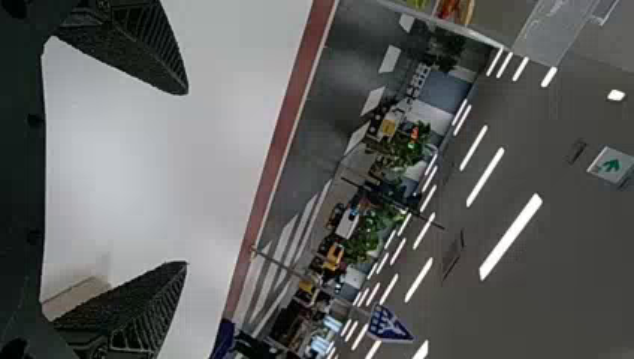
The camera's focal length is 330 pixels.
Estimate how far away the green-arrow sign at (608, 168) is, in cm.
244.4
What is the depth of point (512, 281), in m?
3.415
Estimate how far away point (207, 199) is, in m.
0.501
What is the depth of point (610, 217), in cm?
256.6
